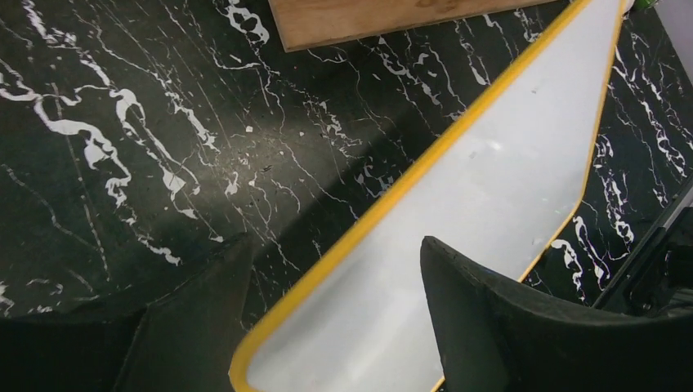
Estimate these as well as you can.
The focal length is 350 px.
Question: Left or right: which way must the jaws travel to line up with the board near x=316, y=22? Tell me briefly.
Answer: The answer is left.

Question: How far is the board near x=316, y=22 beyond where the jaws currently end, along the gripper axis? Tell me briefly.
Answer: 26.0 cm along the approach axis.

